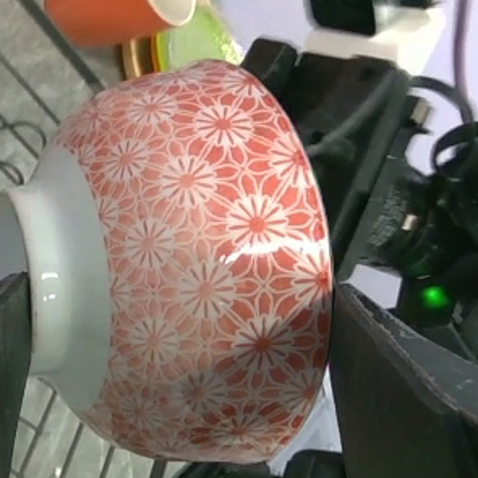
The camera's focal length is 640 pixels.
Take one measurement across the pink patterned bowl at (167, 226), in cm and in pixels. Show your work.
Actual span ≈ 9.4 cm
Edges: (93, 99), (260, 458)
Span in pixels = sqrt((260 - 93)^2 + (458 - 99)^2) = 396 px
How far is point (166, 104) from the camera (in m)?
0.148
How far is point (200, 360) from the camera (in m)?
0.131
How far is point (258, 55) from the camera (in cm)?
27.7
